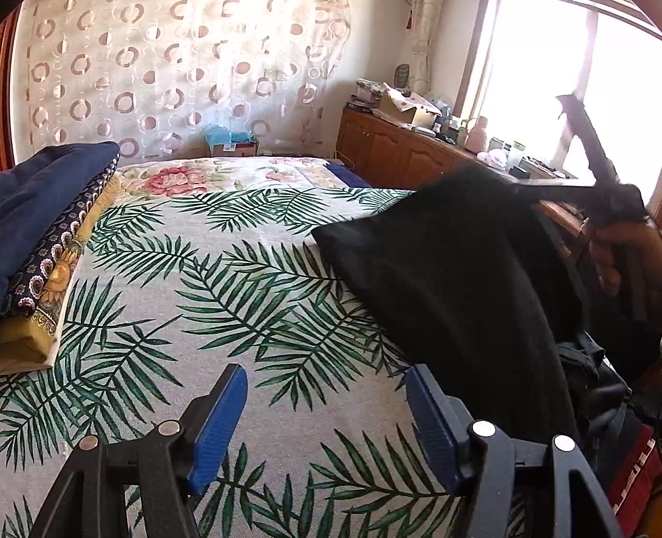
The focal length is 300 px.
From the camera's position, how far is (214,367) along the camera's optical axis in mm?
165

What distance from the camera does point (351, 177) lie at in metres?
1.333

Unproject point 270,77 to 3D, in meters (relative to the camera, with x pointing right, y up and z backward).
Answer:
(-0.380, 1.261, -1.641)

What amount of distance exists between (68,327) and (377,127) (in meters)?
1.953

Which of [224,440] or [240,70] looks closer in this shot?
[224,440]

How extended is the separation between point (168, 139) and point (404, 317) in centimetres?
194.3

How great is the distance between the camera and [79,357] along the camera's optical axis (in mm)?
139

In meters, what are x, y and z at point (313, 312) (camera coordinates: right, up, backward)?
(-0.013, -0.032, -0.222)

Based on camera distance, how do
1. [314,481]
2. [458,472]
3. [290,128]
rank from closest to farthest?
[458,472]
[314,481]
[290,128]

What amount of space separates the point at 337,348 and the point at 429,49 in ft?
7.384

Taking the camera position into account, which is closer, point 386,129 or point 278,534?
point 278,534

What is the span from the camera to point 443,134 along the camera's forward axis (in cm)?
157.8

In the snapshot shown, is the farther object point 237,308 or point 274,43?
point 274,43

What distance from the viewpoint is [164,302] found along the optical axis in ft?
0.645

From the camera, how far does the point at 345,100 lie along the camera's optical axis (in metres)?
1.970

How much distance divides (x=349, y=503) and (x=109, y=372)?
6.28 inches

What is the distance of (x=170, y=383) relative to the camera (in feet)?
0.484

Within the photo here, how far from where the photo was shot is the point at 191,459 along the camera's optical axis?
6.0 centimetres

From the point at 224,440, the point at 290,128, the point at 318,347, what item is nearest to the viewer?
the point at 224,440

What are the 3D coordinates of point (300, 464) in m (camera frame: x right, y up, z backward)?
(-0.015, -0.099, -0.128)

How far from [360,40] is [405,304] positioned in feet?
7.410

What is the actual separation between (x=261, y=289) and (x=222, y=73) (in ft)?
6.175

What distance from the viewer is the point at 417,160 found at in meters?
1.552
